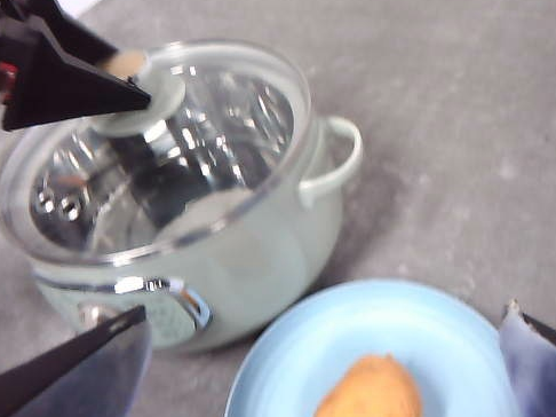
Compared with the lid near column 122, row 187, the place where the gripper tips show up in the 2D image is lower.
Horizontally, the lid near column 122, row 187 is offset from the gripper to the left.
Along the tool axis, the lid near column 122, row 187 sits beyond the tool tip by 33cm.
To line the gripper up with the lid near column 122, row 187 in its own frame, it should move 18cm to the left and 7cm down.
